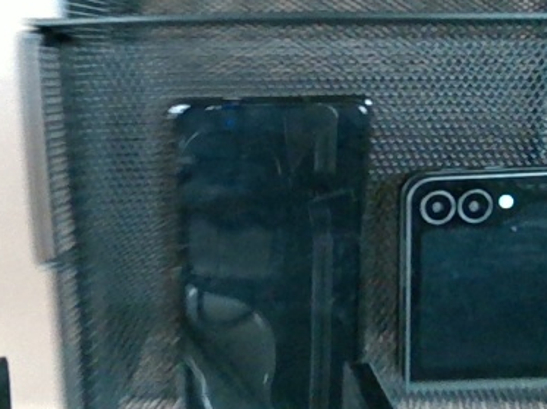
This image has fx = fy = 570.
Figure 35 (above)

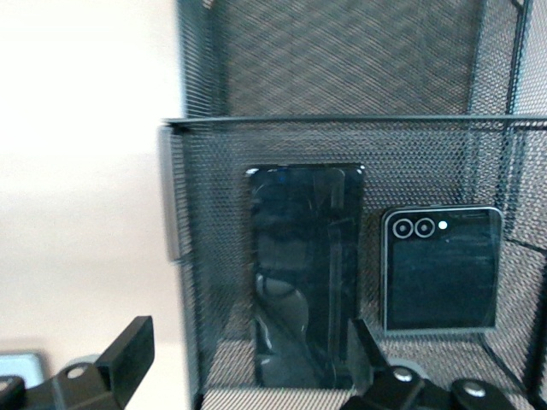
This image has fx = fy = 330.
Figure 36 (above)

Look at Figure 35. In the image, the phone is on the right.
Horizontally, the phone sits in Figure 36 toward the right.
